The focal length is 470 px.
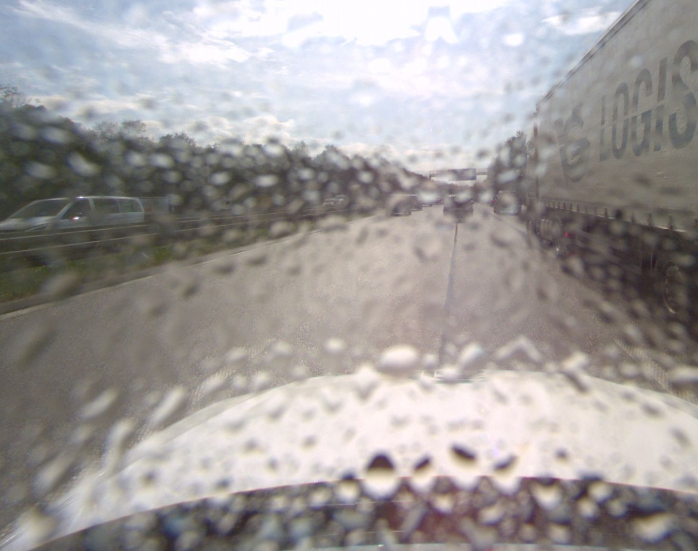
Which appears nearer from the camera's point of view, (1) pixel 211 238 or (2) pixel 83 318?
(2) pixel 83 318

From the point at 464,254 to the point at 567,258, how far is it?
108 inches

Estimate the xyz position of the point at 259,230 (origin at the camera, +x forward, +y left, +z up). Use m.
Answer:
(17.88, 3.06, 1.68)

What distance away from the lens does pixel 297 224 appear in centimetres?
2147

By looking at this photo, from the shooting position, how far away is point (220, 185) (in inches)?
3072

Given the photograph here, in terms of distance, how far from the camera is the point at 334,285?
8.41 meters

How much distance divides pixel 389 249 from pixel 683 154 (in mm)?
9730

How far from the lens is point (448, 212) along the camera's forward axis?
25.7 m

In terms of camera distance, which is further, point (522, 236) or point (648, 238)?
point (522, 236)

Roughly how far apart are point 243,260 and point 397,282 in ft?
16.7

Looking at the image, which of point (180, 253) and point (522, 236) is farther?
point (522, 236)

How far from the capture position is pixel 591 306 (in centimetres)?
597

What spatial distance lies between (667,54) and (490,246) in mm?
9346

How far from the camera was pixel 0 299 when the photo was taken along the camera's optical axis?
8.43m

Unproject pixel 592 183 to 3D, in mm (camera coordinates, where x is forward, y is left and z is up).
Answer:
(7122, -4071, 1456)

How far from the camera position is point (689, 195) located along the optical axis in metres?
4.03

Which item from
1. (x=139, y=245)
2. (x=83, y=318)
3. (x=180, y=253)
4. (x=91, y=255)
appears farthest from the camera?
(x=180, y=253)

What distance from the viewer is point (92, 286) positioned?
32.9 ft

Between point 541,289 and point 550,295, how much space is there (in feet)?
0.82

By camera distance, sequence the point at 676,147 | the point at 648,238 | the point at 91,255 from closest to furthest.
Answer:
the point at 676,147
the point at 648,238
the point at 91,255

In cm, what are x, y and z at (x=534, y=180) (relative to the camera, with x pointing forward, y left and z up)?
(1282, -546, 269)

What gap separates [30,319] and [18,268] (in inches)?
94.9

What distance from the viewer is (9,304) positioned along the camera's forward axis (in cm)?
836
